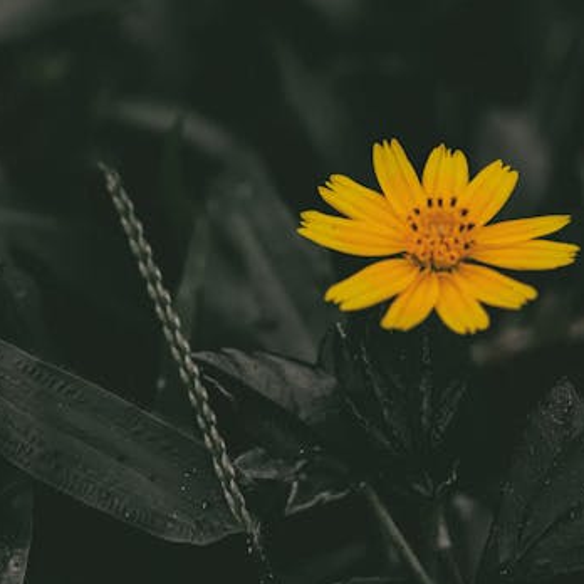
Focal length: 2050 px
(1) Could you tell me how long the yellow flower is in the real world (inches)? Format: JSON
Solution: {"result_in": 1.0}
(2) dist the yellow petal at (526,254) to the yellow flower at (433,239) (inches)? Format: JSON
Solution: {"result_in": 0.3}
